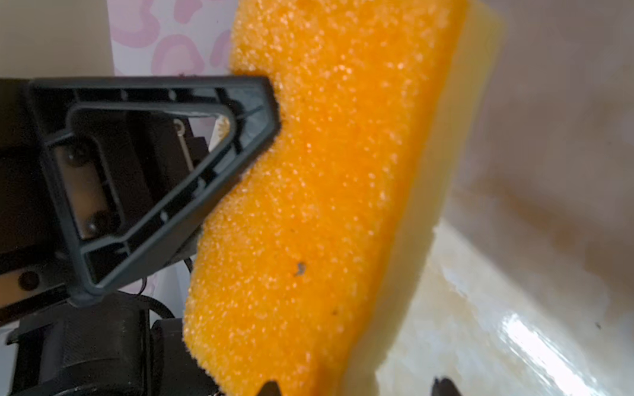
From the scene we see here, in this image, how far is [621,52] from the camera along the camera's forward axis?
0.410ft

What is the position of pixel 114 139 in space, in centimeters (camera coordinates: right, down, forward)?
(-6.5, -1.8, 13.6)

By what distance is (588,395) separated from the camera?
0.421 ft

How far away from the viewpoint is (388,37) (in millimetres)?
87

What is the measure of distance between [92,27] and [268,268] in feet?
0.392

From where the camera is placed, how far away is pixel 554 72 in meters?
0.145

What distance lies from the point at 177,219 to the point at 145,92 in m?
0.037

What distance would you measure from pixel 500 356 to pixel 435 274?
0.044 metres

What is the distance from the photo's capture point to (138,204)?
138 mm

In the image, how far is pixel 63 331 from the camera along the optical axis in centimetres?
30.3

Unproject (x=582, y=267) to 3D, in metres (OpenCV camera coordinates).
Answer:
(0.093, 0.023, 0.132)

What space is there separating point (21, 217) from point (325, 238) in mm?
98

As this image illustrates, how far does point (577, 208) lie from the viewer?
13.5cm

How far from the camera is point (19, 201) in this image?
0.132 metres

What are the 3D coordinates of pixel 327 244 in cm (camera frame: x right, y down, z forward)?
(0.3, 1.1, 10.0)

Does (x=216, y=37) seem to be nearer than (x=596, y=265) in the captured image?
No

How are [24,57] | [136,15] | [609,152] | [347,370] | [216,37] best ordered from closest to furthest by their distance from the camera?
[347,370]
[609,152]
[24,57]
[136,15]
[216,37]

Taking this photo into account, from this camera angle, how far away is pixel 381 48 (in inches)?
3.47

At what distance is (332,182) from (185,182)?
0.048 metres

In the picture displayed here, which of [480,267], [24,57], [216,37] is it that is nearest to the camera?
[24,57]

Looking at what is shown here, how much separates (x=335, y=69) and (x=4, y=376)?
0.319 m

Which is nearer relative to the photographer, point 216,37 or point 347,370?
point 347,370

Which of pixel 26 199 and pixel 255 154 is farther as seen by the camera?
pixel 26 199
